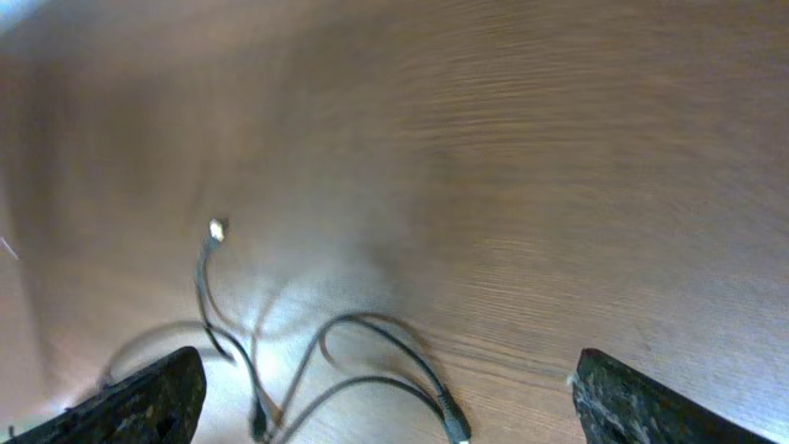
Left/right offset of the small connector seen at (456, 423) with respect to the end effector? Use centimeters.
5.2 centimeters to the right
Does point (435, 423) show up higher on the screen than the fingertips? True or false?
false
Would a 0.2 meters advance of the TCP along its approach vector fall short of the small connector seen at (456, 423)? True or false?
false
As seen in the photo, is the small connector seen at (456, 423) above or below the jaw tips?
below
